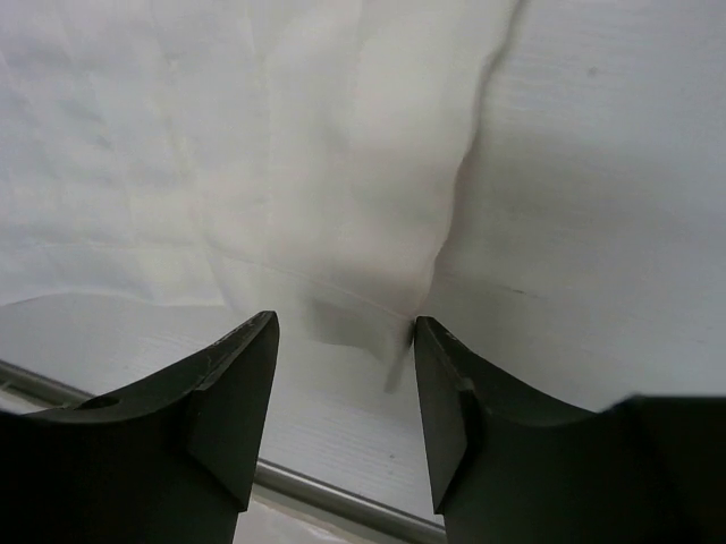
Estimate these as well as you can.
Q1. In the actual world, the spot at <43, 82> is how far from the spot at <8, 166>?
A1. My estimate is 5.8 cm.

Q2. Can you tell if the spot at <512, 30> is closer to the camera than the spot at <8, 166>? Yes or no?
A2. Yes

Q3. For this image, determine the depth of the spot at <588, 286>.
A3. Around 16.6 cm.

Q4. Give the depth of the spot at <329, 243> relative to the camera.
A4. It's about 19.1 cm away.

